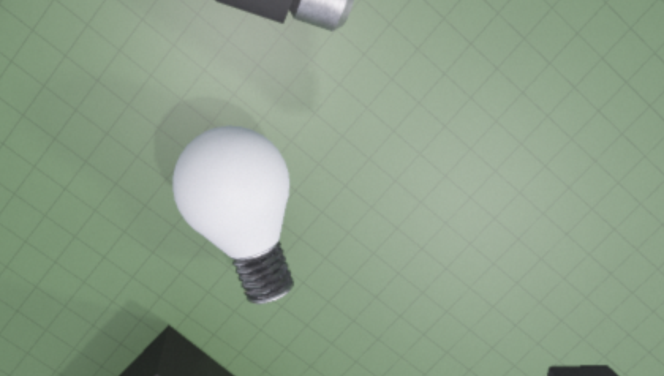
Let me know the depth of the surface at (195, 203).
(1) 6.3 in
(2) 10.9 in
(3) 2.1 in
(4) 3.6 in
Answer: (1) 6.3 in
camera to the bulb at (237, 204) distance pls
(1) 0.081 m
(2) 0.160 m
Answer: (2) 0.160 m
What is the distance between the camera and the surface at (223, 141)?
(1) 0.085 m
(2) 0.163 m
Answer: (2) 0.163 m
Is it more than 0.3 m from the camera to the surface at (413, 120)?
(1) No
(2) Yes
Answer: (1) No
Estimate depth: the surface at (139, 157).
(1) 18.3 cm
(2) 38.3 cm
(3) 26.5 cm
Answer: (1) 18.3 cm
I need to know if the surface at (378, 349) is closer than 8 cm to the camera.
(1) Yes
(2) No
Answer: (2) No
